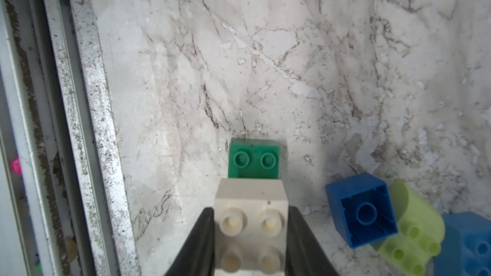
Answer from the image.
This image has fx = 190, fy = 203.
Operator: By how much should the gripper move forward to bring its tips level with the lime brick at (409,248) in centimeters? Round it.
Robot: 1 cm from the fingertips.
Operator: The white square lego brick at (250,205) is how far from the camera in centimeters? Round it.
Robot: It's 8 cm away.
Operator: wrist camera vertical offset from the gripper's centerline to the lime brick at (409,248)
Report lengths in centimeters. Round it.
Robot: Looks like 4 cm down.
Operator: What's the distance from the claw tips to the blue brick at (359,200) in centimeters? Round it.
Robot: The blue brick at (359,200) is 8 cm away.
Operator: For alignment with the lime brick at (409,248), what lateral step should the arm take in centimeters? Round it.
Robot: Around 10 cm right.
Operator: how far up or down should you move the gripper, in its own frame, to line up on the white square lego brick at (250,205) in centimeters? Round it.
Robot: You need 2 cm up.
